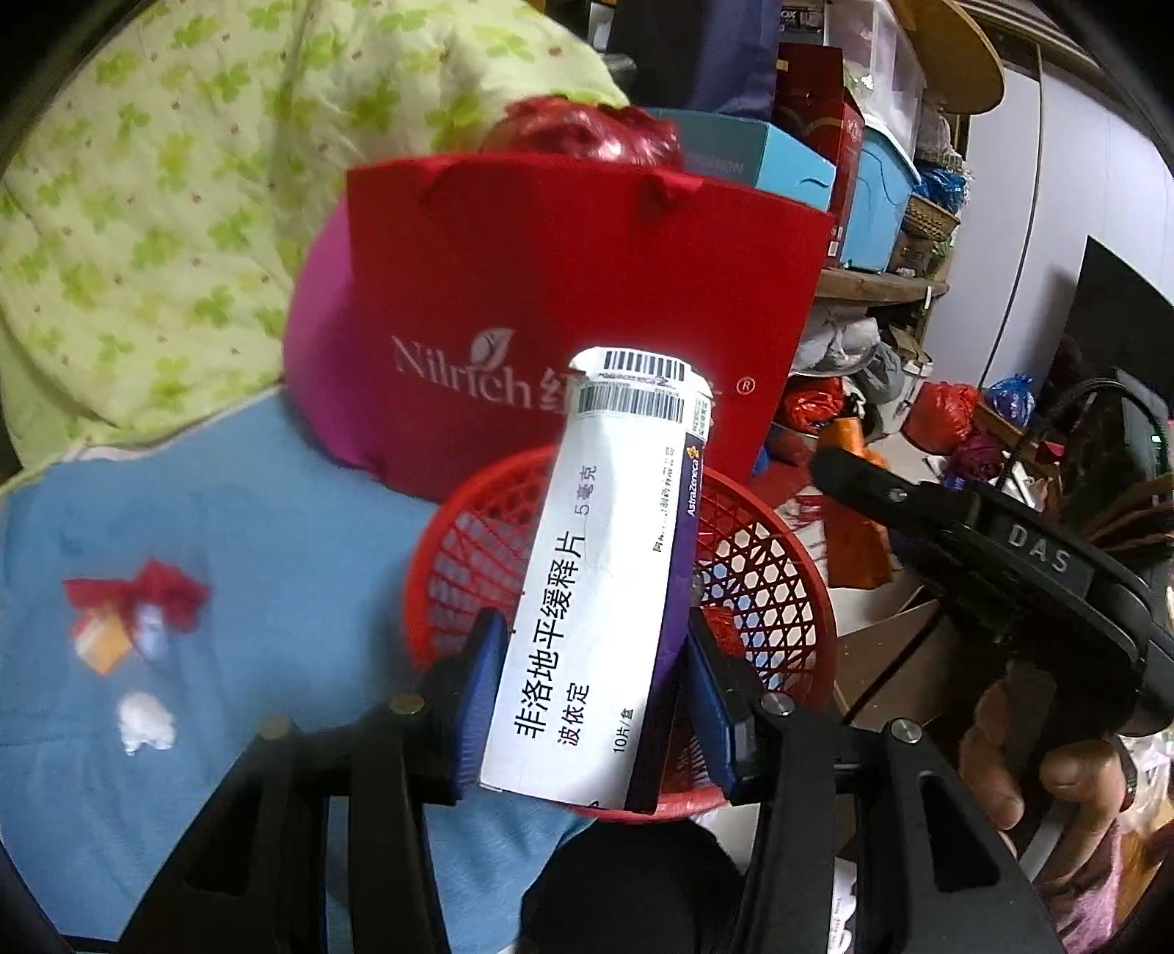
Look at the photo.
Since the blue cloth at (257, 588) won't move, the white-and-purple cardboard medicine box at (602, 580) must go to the left in the image to meet it.
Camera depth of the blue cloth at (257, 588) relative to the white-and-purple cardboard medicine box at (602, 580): farther.
